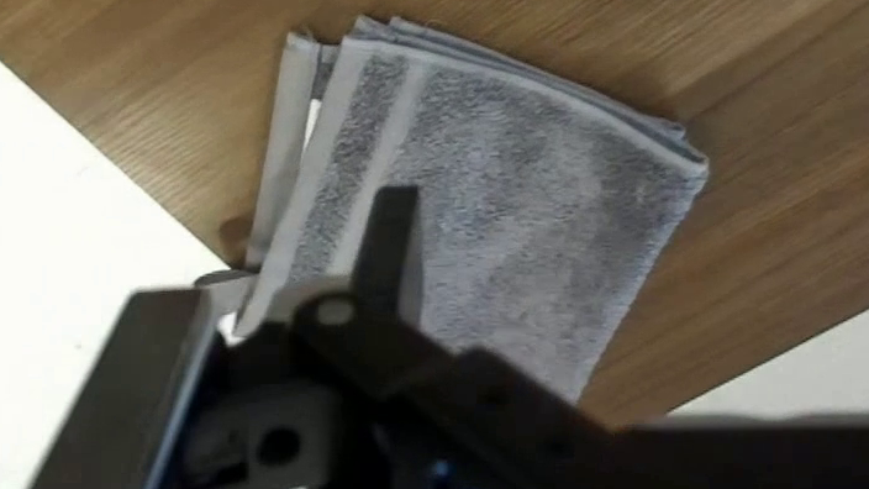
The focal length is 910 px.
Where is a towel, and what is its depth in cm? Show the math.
Location: (516, 205)
Edges: (265, 164), (664, 245)
Size in pixels = √((664 - 265)² + (245 - 164)²) = 407 px
Actual size ≈ 17.7 cm
Distance from the camera = focal length × actual size / size in pixels = 910 × 17.7 / 407 = 39.6 cm
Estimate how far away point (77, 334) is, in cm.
127.6
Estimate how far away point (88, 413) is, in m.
0.10
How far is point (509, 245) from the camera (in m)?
0.40
